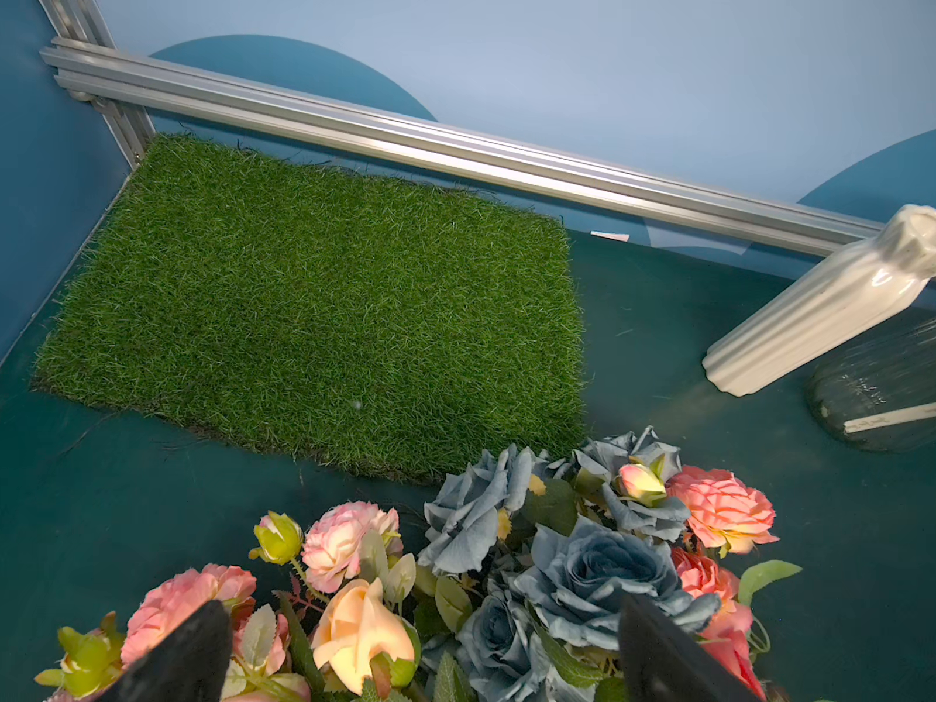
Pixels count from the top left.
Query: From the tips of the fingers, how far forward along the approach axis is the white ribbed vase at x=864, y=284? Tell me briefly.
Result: 8.5 inches forward.
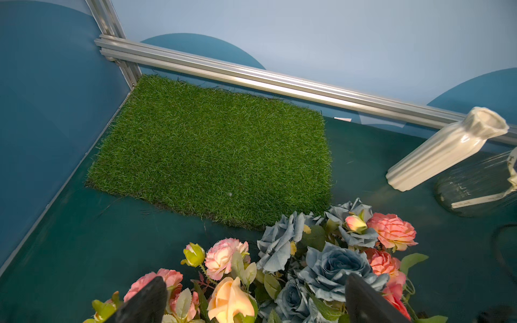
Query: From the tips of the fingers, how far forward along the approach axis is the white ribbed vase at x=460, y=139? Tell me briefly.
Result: 8.5 inches forward.
